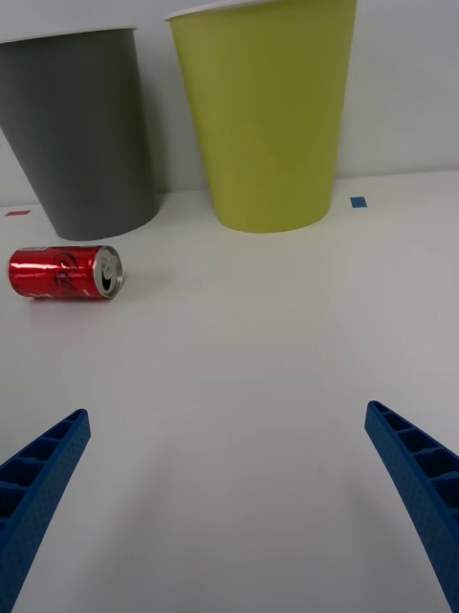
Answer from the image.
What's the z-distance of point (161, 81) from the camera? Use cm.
53
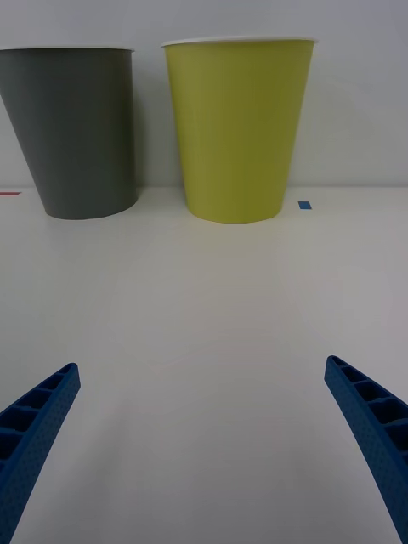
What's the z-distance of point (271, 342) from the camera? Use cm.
28
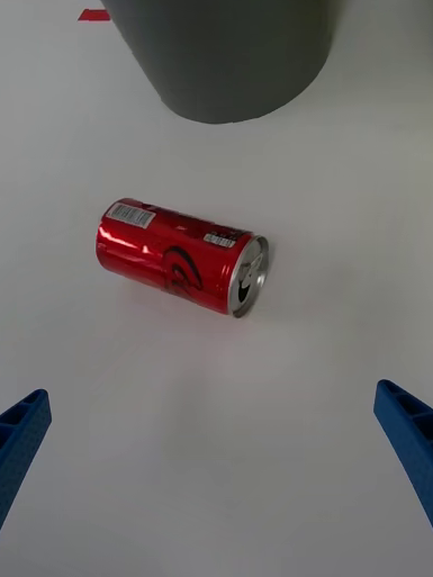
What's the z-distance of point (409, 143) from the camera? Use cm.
30
